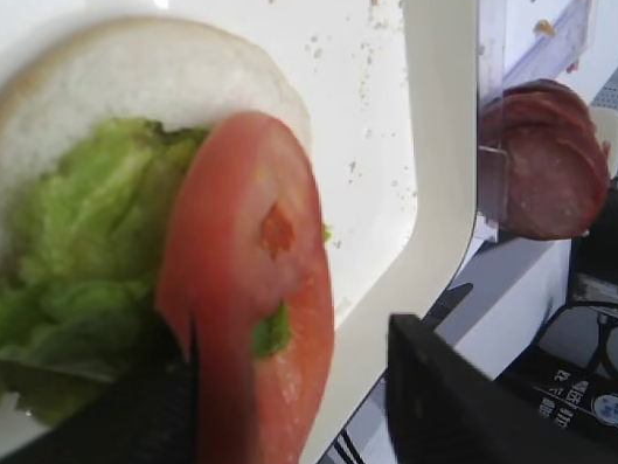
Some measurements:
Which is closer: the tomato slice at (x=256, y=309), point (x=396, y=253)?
The tomato slice at (x=256, y=309).
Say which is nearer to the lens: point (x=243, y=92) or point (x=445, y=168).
Point (x=243, y=92).
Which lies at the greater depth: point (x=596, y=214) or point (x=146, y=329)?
Point (x=596, y=214).
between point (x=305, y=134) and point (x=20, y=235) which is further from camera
Point (x=305, y=134).
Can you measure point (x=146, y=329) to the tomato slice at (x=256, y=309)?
About 2.0 cm.
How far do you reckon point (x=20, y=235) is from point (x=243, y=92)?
About 5.8 cm.
